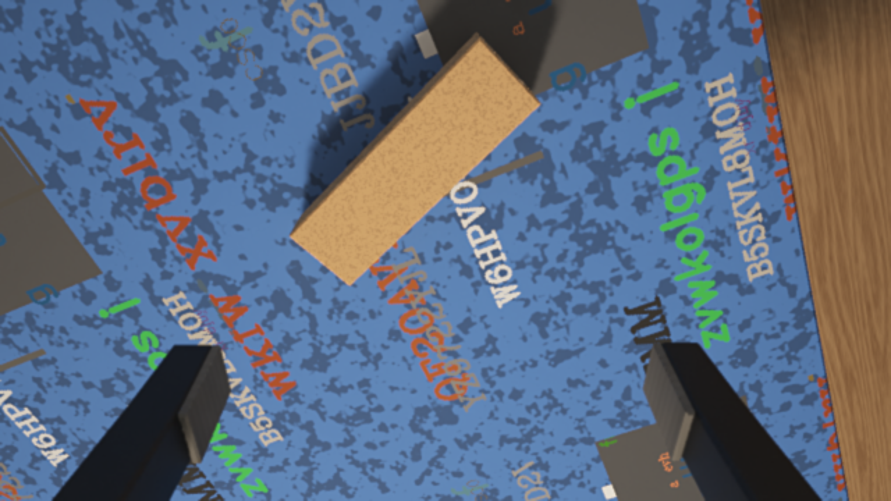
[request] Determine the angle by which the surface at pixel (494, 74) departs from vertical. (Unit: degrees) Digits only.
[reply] 90
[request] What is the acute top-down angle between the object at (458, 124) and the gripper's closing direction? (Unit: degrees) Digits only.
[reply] 45
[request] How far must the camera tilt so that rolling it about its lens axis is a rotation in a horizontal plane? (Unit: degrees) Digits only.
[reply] 25
